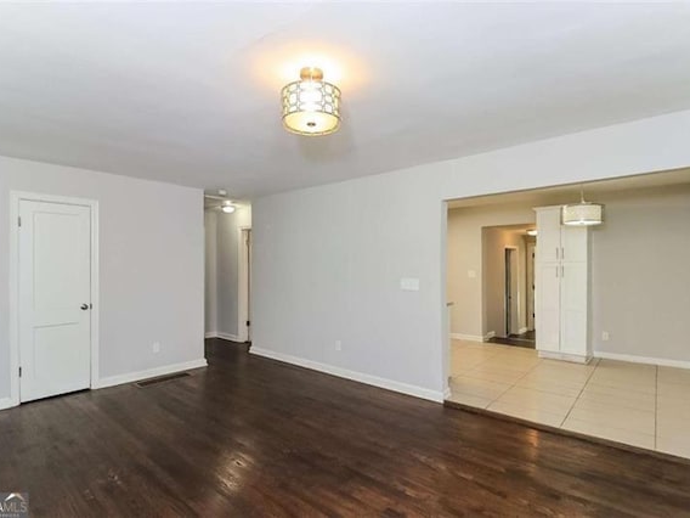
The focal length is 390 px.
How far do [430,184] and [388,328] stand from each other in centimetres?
174

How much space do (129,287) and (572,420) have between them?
16.4 feet

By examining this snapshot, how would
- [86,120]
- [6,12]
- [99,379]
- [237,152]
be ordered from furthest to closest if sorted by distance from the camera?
[99,379] > [237,152] > [86,120] > [6,12]

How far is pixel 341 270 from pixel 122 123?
2.96 meters

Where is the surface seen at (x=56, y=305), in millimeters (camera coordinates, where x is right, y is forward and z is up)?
(-3162, 4204, -513)

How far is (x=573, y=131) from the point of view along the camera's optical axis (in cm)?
318

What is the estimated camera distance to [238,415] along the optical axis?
12.2ft

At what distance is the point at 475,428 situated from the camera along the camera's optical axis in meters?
3.43

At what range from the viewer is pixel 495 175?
371cm

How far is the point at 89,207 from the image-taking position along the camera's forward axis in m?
4.44

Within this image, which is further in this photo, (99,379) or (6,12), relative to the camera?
(99,379)

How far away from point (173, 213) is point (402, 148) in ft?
10.8

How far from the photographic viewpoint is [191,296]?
5393 mm

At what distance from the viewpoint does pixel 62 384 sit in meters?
4.24

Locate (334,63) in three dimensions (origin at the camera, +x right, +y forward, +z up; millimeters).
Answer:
(-56, 2068, 1043)

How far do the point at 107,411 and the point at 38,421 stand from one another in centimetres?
55

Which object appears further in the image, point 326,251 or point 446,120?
point 326,251

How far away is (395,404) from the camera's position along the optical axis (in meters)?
4.04

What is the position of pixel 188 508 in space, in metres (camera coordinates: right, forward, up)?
(-0.92, 2.27, -1.47)

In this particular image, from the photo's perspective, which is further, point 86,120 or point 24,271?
point 24,271

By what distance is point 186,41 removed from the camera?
1.85m

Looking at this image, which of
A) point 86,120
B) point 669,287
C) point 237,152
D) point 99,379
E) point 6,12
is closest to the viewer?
point 6,12

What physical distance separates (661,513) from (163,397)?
168 inches
